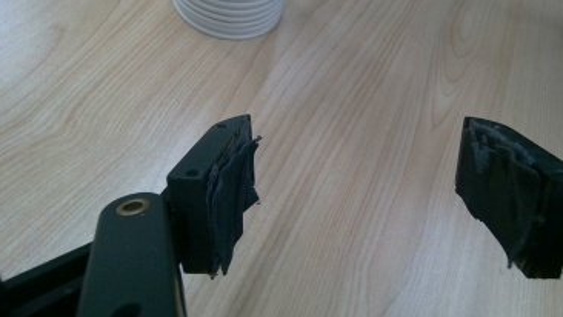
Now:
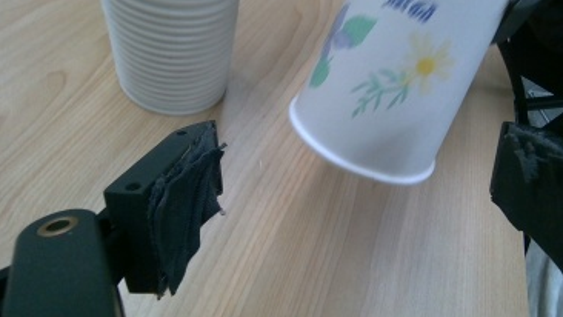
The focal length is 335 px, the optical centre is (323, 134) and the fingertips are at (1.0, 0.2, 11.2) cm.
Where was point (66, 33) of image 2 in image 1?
out of view
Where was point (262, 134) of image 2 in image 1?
[318, 64]
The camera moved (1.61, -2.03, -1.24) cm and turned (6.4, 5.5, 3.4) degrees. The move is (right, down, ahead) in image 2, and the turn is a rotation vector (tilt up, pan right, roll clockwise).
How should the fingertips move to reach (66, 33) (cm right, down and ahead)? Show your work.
Same point in image 1: out of view, so can't triangulate
Depth by eye ≈ 23.5 cm
Right of the camera ≈ -18.2 cm
Down from the camera ≈ -7.2 cm
Offset = (right, down, depth) - fingertips = (-18.2, -7.2, 23.5) - (1.0, 0.2, 11.2) = (-19.2, -7.4, 12.3) cm
Between the fingers? no
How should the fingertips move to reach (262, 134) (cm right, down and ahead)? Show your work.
Same point in image 1: (318, 64)
Lens distortion: small
Without the rotation = (318, 64) rotated by (-6.4, -5.5, -3.4) degrees = (283, 103)
Disparity in y = 103 - 134 = -31 px
Pixels from centre = 103 - 134 = -31 px
Depth = (focal length * move down - pixels from centre * move ahead) / disparity = (335 * (-2.03) - (-31) * (-1.24)) / (-31) = (-680.05 - 38.44) / (-31) = -718.49 / (-31) = 23.2 cm
Right of the camera = (x - centre x) * depth / focal length = (262 - 323) * 23.2 / 335 = -4.2 cm
Down from the camera = (y - centre y) * depth / focal length = (134 - 134) * 23.2 / 335 = 0.0 cm
Offset = (right, down, depth) - fingertips = (-4.2, 0.0, 23.2) - (1.0, 0.2, 11.2) = (-5.2, -0.2, 12.0) cm
Between the fingers? no
